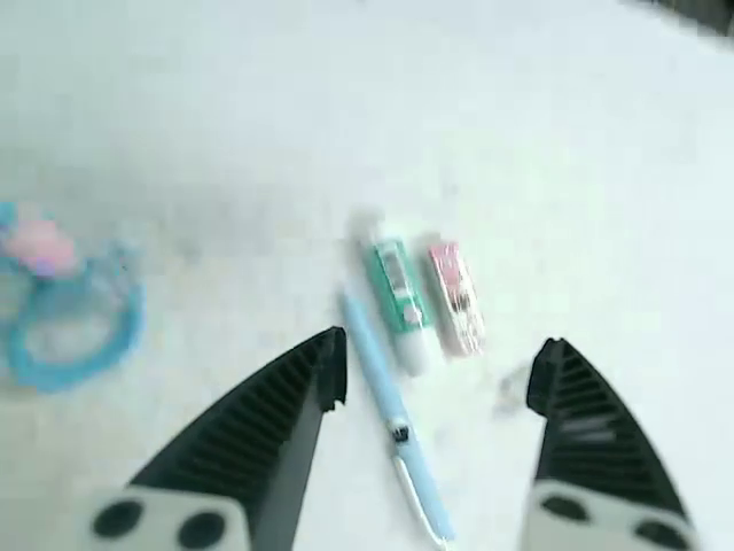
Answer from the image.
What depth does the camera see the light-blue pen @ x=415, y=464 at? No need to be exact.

roughly 26 cm

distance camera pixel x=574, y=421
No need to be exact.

roughly 10 cm

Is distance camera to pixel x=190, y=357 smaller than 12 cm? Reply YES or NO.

NO

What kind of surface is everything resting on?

Everything is lying on a plain, whitish surface.

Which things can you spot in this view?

There's a light-blue pen, a green-and-white tube, a small pink-and-white item, a blue ring-shaped object with a pink part, and two black gripper fingers.

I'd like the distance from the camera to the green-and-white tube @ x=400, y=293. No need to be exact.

roughly 27 cm

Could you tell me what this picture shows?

A gripper's two dark, ridged fingers reach over a few small, colorful items lying on a pale surface.

